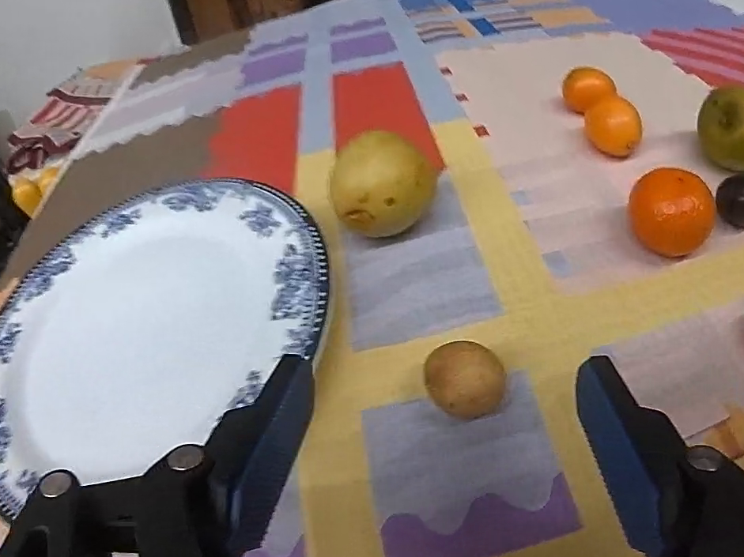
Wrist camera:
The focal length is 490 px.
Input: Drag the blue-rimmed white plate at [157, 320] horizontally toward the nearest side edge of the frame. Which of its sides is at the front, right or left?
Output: Left
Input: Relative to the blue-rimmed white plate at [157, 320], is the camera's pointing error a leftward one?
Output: No
